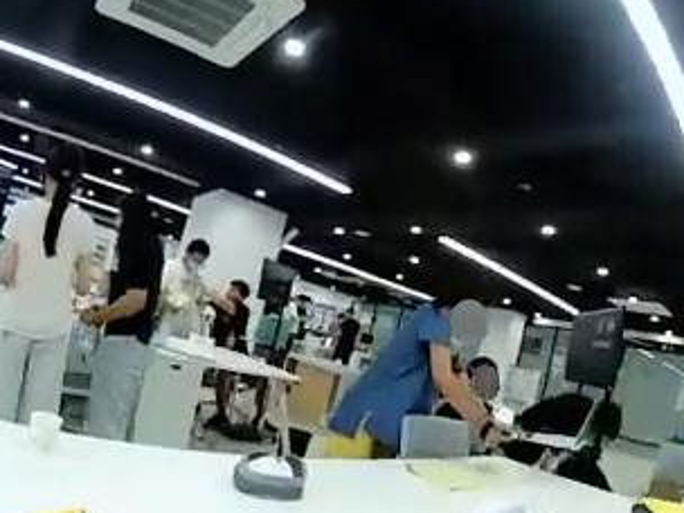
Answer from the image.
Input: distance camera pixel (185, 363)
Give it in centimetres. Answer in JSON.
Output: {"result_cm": 285.0}
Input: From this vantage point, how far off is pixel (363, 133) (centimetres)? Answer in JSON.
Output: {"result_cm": 382.5}
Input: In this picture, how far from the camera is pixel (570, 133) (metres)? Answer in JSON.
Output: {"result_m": 2.930}
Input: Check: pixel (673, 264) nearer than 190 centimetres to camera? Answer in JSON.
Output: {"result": false}
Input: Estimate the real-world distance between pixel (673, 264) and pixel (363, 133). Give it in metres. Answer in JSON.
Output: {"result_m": 3.589}
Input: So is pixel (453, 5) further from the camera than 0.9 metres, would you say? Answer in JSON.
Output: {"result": true}
